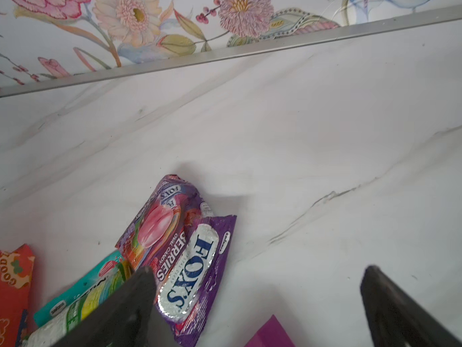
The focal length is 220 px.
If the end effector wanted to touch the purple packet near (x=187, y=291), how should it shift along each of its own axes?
2.9 inches to the left, 5.4 inches down, 3.4 inches forward.
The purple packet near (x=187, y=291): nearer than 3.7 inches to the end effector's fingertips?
No.
